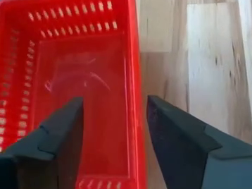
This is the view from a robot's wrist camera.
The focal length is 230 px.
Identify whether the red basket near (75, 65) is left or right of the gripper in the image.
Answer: Left, judging by the image.
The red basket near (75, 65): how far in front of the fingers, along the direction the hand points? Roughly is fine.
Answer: About 4 in, forward only.
